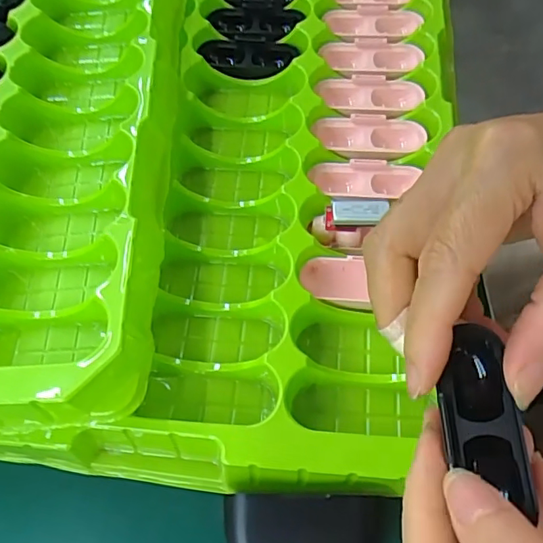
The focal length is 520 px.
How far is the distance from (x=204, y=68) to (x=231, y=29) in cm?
4.5

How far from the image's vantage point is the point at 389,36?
335 mm

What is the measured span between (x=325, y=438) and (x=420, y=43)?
24.9 centimetres

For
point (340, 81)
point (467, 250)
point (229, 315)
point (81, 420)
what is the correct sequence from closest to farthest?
point (467, 250), point (81, 420), point (229, 315), point (340, 81)

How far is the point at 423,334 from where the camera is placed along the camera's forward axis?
160 mm

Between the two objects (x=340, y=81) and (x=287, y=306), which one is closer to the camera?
(x=287, y=306)

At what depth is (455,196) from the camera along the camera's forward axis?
162 millimetres

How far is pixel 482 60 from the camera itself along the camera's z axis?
1.392 metres

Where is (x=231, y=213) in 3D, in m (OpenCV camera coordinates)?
(-0.022, -0.032, 0.294)

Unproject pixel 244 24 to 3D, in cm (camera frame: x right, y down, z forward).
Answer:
(-1.8, -16.5, 35.1)

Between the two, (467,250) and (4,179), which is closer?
(467,250)

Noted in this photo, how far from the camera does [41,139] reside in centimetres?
29.5

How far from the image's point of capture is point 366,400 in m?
0.245

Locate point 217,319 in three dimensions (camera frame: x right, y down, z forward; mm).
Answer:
(-27, 25, 266)

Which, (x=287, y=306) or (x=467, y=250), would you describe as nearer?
(x=467, y=250)

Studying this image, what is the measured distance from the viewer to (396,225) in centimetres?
17.6

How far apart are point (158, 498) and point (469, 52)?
1.461 metres

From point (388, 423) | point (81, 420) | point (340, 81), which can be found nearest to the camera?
point (81, 420)

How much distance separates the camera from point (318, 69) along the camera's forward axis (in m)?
0.317

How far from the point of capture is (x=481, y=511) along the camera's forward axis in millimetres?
143

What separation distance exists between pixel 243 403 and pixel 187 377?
0.098ft

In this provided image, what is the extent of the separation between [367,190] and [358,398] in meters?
0.109

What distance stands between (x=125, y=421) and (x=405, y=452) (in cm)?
11.5
